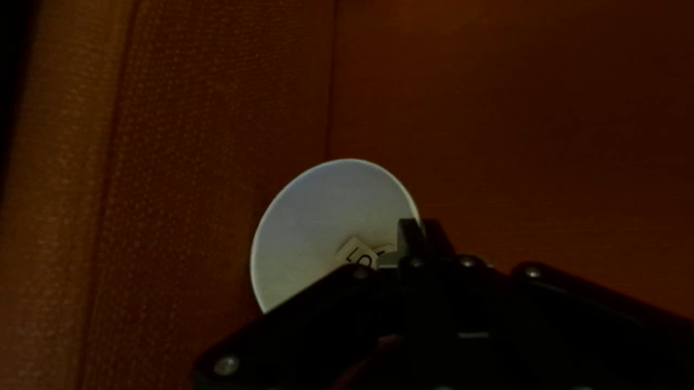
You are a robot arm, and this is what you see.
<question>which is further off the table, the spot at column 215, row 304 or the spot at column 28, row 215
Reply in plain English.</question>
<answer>Of the spot at column 215, row 304 and the spot at column 28, row 215, the spot at column 28, row 215 is higher.</answer>
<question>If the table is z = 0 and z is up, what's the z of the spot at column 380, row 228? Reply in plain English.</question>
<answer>Measured up from the table, the spot at column 380, row 228 is at 92 millimetres.</answer>
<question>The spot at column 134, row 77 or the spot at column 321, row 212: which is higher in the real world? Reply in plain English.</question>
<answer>The one that's higher is the spot at column 134, row 77.</answer>
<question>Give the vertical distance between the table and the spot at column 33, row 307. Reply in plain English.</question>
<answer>Relative to the table, the height of the spot at column 33, row 307 is 197 millimetres.</answer>
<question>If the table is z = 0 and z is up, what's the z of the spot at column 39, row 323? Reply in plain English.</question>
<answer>The spot at column 39, row 323 is 196 millimetres above the table.</answer>
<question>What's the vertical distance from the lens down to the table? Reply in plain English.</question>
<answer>The camera is 284 millimetres above the table.</answer>
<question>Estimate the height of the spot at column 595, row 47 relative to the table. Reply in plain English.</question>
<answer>Measured up from the table, the spot at column 595, row 47 is at 0 millimetres.</answer>
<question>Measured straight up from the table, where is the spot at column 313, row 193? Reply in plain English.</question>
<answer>Relative to the table, the height of the spot at column 313, row 193 is 119 millimetres.</answer>
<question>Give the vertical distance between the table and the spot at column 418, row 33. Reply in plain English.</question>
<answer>The spot at column 418, row 33 is 0 millimetres above the table.</answer>
